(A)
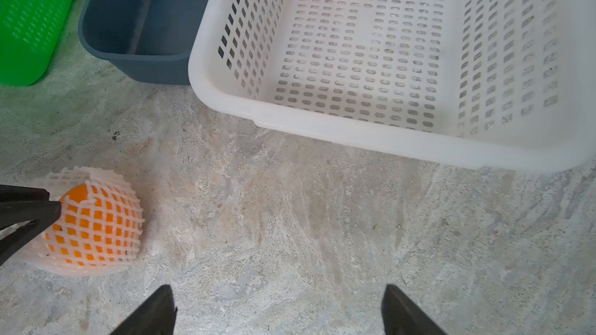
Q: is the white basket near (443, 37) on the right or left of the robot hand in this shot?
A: right
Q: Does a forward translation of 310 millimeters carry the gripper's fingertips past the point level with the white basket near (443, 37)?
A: yep
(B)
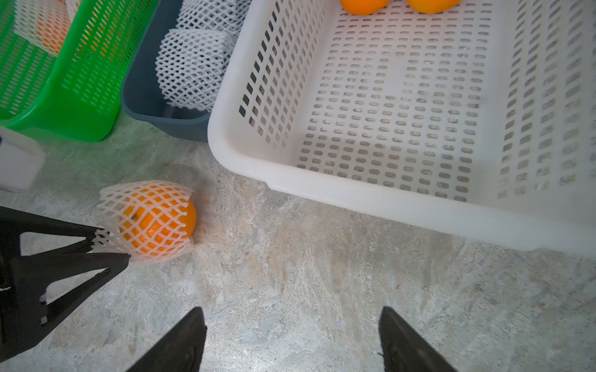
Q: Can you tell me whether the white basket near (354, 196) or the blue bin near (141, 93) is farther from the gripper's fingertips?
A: the blue bin
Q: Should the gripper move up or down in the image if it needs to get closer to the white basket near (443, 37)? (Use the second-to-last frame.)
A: up
